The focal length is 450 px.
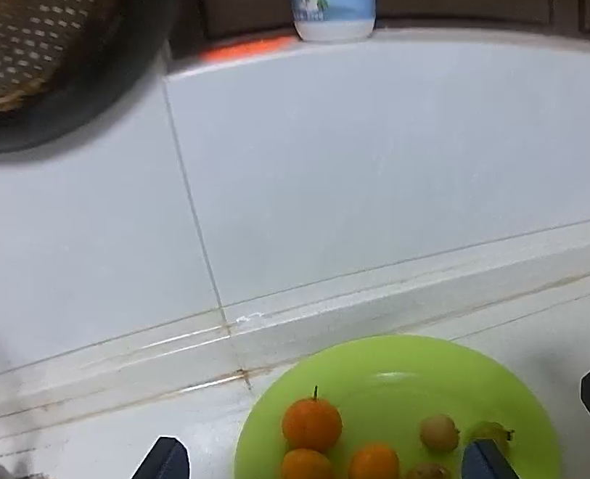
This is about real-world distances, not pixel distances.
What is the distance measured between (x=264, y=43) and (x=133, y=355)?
0.26 meters

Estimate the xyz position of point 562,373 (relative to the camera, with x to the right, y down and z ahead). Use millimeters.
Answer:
(223, 103, 309)

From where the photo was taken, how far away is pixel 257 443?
0.28 meters

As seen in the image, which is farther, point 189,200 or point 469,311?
point 469,311

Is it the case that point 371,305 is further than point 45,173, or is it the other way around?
point 371,305

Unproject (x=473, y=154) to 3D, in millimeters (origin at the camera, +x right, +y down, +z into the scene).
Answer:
(142, -73, 339)

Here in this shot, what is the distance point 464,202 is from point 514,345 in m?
0.13

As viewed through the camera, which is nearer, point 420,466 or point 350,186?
point 420,466

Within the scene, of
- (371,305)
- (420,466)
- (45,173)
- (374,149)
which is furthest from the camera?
(371,305)

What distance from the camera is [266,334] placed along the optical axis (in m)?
0.35

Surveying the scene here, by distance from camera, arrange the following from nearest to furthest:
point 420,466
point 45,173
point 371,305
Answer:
point 420,466
point 45,173
point 371,305

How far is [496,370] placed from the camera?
301 millimetres

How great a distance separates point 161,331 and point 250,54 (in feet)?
0.72

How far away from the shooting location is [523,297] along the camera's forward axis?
15.81 inches

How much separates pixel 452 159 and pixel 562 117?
0.12m

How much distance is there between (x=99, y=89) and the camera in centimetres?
23.7

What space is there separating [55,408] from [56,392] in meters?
0.02

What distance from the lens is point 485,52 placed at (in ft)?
0.98

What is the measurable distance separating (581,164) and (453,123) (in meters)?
0.16

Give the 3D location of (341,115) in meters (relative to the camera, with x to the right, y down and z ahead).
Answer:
(0.031, -0.087, 0.303)

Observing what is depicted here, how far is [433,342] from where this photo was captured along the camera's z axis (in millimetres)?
337

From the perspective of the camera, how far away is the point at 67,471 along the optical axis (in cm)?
29.3

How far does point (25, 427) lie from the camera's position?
1.086ft
